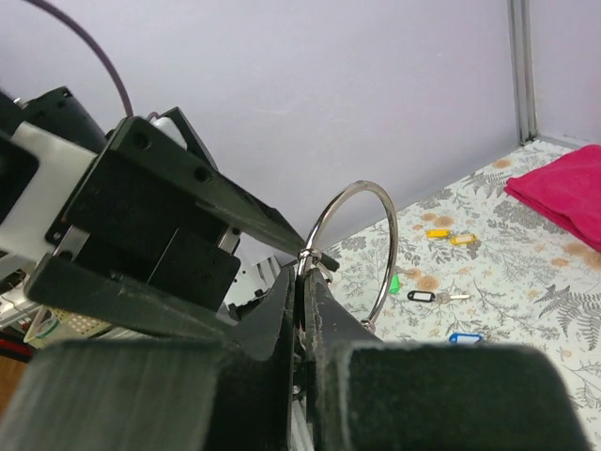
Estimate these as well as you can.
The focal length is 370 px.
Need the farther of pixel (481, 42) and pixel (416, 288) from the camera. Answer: Pixel (481, 42)
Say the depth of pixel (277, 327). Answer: 3.4 inches
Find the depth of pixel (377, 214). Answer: 36.8 inches
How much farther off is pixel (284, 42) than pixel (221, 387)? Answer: 26.7 inches
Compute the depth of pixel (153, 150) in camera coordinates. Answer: 6.9 inches
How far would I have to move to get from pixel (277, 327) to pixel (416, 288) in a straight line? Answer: 24.2 inches
